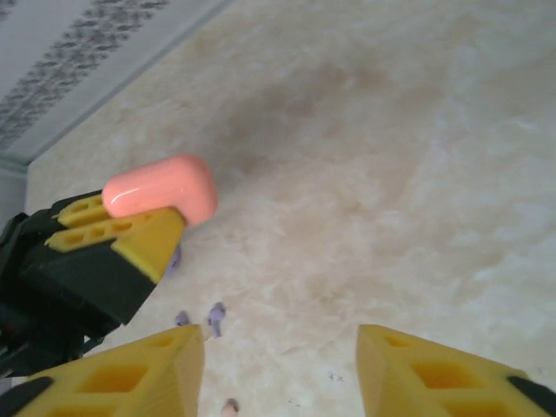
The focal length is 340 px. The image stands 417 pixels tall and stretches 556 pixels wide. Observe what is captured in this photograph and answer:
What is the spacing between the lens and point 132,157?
54.4cm

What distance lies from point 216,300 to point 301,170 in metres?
0.177

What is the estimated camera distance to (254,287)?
369 millimetres

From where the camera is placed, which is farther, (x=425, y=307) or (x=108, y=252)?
(x=425, y=307)

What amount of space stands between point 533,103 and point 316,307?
244 millimetres

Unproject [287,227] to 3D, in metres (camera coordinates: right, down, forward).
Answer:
(0.009, 0.016, 0.360)

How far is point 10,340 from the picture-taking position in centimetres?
16.0

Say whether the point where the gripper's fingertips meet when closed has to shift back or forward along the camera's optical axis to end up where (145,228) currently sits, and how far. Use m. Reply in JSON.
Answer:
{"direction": "forward", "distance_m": 0.082}

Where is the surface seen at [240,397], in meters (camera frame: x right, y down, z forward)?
(-0.040, 0.193, 0.354)

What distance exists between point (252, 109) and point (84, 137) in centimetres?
41.0

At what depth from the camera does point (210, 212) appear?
201 millimetres

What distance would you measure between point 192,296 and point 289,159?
204 mm

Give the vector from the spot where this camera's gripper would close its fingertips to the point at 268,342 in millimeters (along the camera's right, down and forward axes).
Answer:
(-11, 98, 254)

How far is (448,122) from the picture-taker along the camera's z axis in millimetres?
289

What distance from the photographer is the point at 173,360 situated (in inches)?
2.80

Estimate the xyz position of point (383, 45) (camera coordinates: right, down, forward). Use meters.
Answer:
(0.104, -0.165, 0.336)

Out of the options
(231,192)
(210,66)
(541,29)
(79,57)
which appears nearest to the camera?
(541,29)

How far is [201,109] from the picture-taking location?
472 mm

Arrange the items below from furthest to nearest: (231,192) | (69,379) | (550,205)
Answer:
(231,192)
(550,205)
(69,379)

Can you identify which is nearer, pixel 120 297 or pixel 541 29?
pixel 120 297

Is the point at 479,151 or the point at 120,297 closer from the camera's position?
the point at 120,297

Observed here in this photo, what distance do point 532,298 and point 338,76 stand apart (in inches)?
10.34

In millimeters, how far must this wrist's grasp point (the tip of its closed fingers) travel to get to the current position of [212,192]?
122

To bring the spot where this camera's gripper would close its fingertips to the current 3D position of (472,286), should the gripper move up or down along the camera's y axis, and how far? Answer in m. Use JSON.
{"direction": "down", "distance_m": 0.021}

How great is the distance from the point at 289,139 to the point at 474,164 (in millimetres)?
185

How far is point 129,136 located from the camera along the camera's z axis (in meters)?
0.560

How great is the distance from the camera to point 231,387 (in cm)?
36.1
